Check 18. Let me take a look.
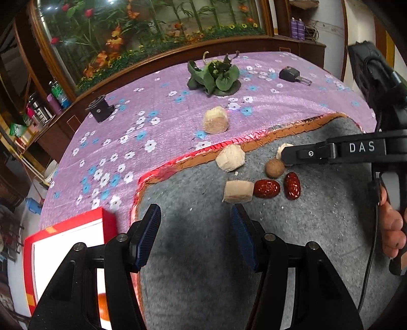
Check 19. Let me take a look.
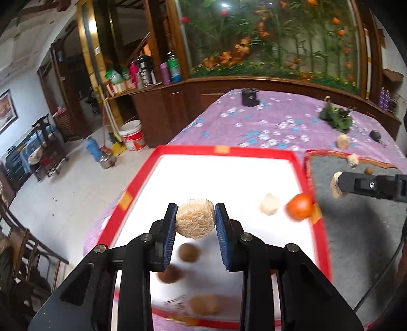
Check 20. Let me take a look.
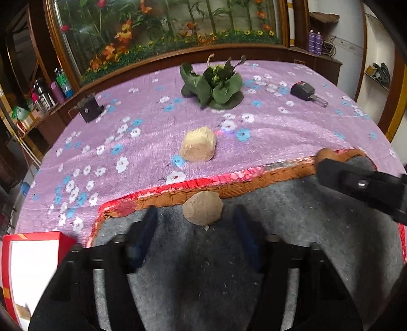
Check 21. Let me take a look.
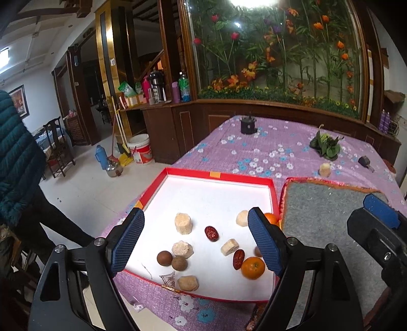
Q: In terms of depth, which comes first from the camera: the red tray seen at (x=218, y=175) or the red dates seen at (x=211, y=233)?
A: red dates
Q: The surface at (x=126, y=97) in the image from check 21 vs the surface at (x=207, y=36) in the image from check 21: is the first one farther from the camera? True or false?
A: True
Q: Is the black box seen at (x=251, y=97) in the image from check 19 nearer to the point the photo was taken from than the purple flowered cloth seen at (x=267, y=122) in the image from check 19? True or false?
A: False
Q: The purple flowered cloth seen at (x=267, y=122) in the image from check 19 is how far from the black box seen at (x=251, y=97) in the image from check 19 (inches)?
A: 5.9
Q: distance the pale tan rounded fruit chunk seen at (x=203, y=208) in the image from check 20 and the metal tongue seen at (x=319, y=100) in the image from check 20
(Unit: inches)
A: 13.0
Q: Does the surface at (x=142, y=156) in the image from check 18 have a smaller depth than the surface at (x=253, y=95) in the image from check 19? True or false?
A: True
